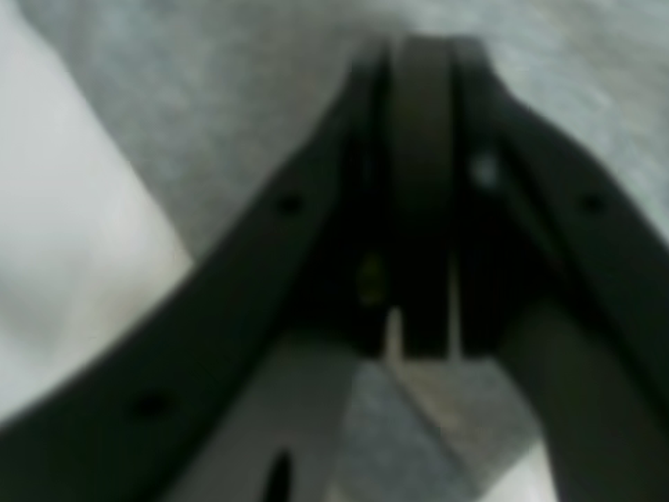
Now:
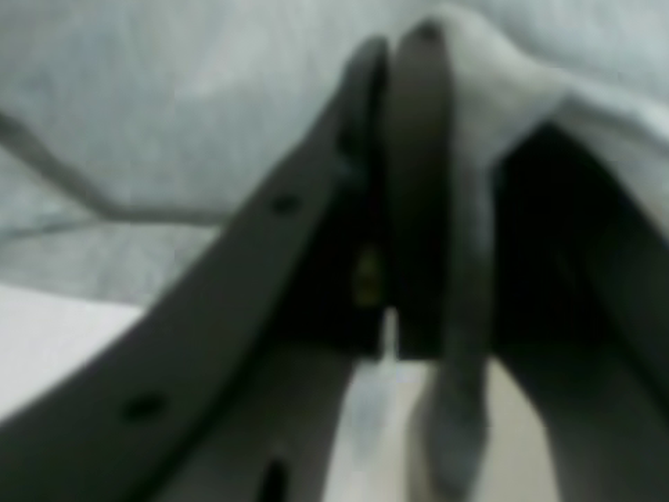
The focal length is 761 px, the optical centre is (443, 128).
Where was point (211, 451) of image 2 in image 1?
on the gripper
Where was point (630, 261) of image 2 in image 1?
on the gripper
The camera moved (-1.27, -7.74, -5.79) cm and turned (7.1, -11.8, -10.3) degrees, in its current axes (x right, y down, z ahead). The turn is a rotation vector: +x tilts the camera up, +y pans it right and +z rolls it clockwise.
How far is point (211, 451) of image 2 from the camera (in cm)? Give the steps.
Match in image 1: it moves with the camera, so can't triangulate
Depth ≈ 5.9 cm
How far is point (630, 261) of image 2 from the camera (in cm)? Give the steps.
Match in image 1: it moves with the camera, so can't triangulate
Depth ≈ 7.4 cm
